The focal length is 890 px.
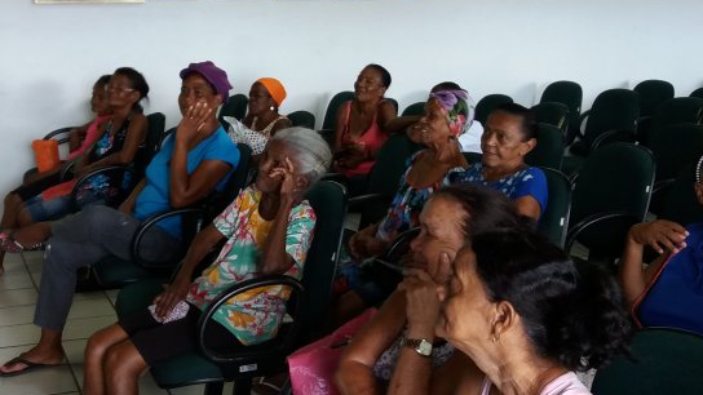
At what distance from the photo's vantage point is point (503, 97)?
6153mm

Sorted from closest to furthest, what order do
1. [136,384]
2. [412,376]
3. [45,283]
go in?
[412,376]
[136,384]
[45,283]

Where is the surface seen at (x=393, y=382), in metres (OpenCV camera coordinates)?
(0.08, 0.37, 1.81)

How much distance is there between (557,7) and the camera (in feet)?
22.4

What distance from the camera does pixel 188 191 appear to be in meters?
3.47

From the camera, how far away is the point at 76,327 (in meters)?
4.07

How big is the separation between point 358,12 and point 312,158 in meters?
3.72

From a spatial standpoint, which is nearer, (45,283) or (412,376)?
(412,376)

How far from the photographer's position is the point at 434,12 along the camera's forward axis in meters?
6.45

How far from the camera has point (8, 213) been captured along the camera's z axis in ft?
16.0

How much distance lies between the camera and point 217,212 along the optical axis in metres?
3.59

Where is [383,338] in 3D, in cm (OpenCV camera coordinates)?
(7, 31, 196)

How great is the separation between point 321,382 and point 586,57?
5.48 m

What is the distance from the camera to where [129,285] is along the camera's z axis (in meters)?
3.10

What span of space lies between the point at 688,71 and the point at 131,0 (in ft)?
14.8

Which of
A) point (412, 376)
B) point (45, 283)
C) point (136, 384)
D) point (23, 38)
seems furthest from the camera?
point (23, 38)

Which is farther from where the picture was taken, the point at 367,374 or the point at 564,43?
the point at 564,43

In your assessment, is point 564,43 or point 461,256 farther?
point 564,43

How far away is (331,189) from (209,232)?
48 cm

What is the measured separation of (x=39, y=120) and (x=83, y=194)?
1264 mm

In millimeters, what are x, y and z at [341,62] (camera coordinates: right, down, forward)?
(-72, -949, 6245)

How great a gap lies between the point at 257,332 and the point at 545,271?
4.17ft

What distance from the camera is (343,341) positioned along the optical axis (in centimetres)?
221
